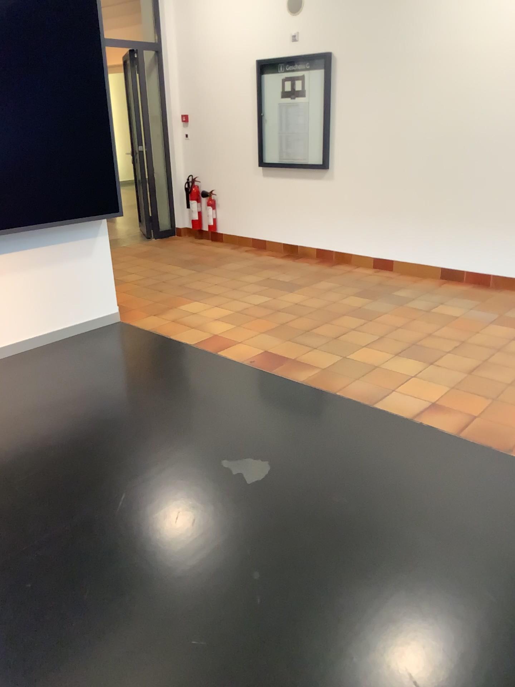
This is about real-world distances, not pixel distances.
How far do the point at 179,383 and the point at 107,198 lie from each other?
4.94 ft

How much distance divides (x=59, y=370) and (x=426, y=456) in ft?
7.72

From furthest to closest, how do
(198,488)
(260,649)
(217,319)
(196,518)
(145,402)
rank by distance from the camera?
(217,319)
(145,402)
(198,488)
(196,518)
(260,649)

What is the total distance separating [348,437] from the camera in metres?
2.88

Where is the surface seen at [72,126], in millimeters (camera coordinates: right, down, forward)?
(-1207, -1376, 3729)

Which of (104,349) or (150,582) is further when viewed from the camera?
(104,349)

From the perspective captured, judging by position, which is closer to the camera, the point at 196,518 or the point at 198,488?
the point at 196,518

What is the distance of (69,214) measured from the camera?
3.81 metres

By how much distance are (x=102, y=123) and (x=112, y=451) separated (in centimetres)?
231

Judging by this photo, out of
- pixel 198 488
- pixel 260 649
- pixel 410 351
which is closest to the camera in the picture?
pixel 260 649

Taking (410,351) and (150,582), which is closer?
(150,582)

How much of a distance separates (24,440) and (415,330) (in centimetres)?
280

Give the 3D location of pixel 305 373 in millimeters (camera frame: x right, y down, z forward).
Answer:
(315, 236, 3629)

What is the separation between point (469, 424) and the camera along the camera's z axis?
9.73ft

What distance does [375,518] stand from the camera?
2.29 m

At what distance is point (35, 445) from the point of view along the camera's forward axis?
2.85 m

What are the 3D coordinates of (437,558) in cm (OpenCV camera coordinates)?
(66, 81, 207)

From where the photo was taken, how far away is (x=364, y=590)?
6.36 ft

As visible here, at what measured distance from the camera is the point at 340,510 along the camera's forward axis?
234 centimetres

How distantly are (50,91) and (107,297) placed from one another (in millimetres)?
1573

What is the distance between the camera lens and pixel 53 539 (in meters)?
2.21

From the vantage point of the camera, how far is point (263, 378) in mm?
3559

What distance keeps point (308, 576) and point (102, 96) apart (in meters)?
3.28
